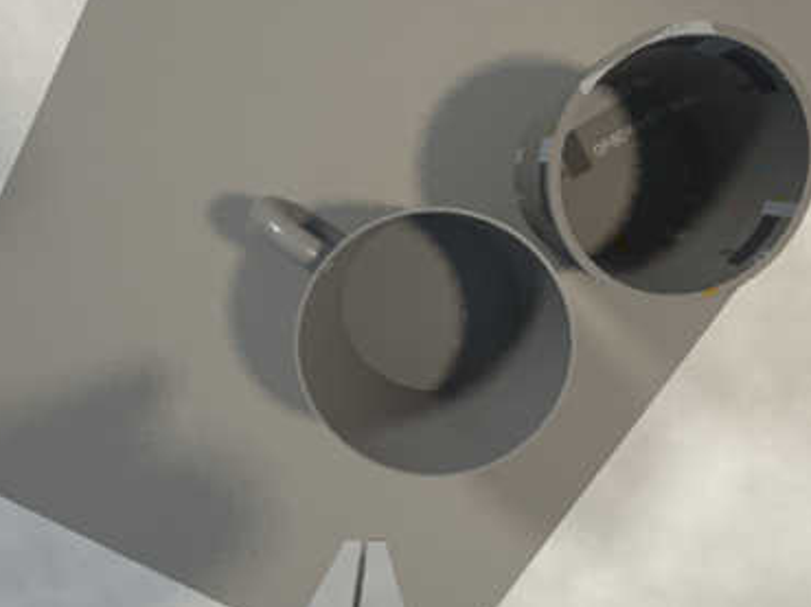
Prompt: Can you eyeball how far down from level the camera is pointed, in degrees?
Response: 78

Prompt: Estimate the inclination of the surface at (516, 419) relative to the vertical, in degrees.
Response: 4

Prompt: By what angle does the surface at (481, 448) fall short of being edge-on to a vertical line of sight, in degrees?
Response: 3

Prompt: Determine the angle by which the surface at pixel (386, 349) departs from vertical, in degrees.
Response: 90

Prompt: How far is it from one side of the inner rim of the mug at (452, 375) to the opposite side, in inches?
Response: 3.2

